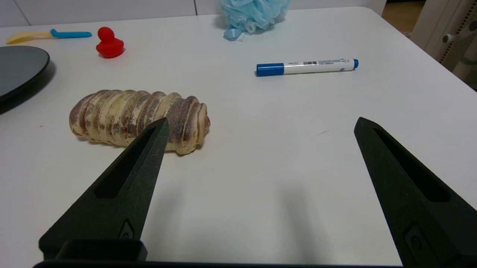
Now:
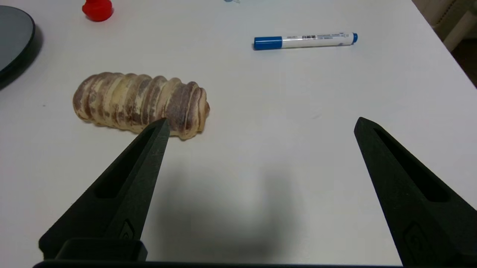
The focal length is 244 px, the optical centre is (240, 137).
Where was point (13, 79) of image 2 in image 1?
[17, 104]
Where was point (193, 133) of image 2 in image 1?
[192, 148]
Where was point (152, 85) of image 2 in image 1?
[151, 98]
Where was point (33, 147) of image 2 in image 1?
[20, 164]
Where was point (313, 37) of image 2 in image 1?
[315, 63]
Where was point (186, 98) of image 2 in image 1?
[185, 109]
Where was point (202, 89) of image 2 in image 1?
[202, 104]
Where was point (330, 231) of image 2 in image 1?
[352, 251]
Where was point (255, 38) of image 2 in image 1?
[258, 65]
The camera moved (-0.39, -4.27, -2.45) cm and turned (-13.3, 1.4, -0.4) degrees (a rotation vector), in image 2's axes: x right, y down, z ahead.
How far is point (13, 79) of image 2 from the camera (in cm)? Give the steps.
Same point in image 1: (17, 104)
Lens distortion: small
Without the rotation = (17, 104) rotated by (13.3, -1.4, 0.4) degrees = (-8, 40)
Shift in y = 40 - 79 = -39 px
Pixels from centre = 40 - 137 = -97 px
Depth = (focal length · move down - pixels from centre · move ahead) / shift = (244 · (-4.27) - (-97) · (-2.45)) / (-39) = (-1041.88 - 237.65) / (-39) = -1279.53 / (-39) = 32.8 cm
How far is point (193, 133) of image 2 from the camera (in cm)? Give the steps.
Same point in image 1: (192, 148)
Lens distortion: small
Without the rotation = (192, 148) rotated by (13.3, -1.4, 0.4) degrees = (185, 90)
Shift in y = 90 - 133 = -43 px
Pixels from centre = 90 - 137 = -47 px
Depth = (focal length · move down - pixels from centre · move ahead) / shift = (244 · (-4.27) - (-47) · (-2.45)) / (-43) = (-1041.88 - 115.15) / (-43) = -1157.03 / (-43) = 26.9 cm
